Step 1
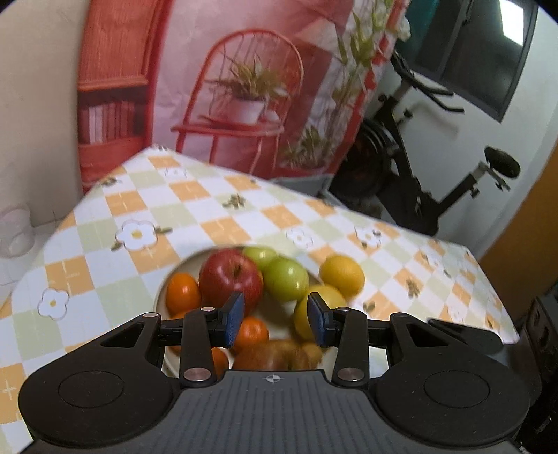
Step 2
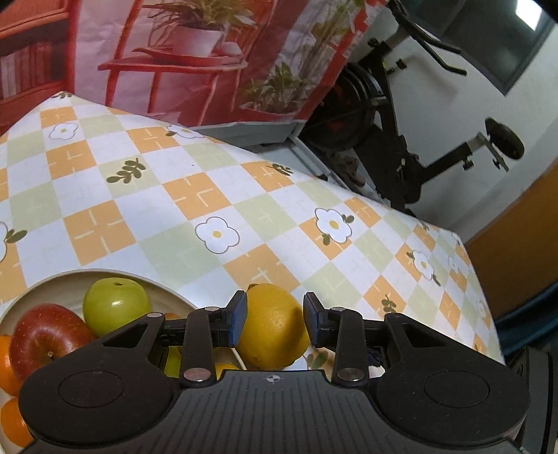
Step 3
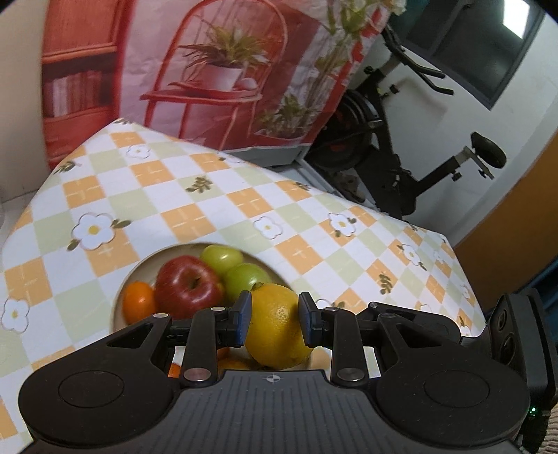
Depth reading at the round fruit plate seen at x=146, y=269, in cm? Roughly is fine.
24 centimetres

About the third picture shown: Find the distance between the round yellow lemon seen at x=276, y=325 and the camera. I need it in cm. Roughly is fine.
16 centimetres

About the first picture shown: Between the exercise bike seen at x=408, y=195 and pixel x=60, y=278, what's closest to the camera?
Pixel x=60, y=278

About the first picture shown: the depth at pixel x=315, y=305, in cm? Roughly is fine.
13 centimetres

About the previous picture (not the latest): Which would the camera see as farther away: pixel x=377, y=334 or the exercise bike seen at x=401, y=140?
The exercise bike seen at x=401, y=140

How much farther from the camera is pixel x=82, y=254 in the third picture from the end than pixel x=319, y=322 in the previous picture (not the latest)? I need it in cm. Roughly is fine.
14 centimetres

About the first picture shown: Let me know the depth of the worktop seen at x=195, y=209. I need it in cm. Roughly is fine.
38 centimetres

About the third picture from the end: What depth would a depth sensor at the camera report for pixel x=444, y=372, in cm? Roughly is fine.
5 centimetres

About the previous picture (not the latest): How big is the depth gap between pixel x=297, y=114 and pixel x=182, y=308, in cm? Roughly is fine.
93 centimetres

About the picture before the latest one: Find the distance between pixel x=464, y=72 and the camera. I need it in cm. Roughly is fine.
80 centimetres

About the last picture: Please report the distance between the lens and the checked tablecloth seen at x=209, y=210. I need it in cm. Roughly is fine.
35 centimetres

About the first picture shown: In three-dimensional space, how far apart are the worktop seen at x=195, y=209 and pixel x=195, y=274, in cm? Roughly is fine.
14 centimetres

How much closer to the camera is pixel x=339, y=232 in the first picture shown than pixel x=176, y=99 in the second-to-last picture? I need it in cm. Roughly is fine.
19 centimetres

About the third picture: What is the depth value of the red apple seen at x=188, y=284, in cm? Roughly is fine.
20 centimetres

